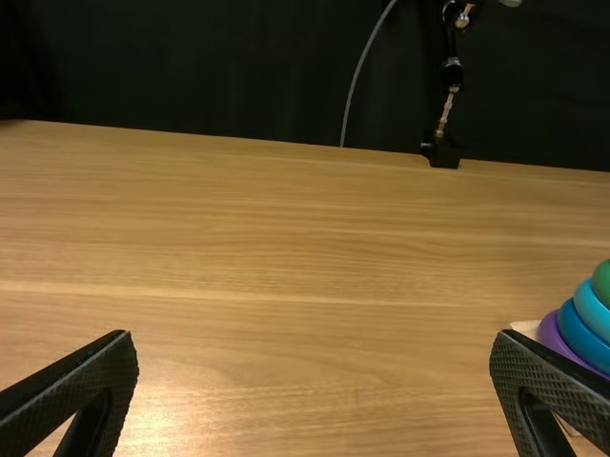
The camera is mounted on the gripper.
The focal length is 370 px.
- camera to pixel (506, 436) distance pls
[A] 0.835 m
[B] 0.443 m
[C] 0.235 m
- [C] 0.235 m
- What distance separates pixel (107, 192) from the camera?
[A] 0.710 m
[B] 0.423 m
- [B] 0.423 m
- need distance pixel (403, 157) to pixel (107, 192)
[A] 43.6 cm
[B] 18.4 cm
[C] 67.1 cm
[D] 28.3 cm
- [A] 43.6 cm
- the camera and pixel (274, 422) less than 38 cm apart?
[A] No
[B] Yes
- [B] Yes
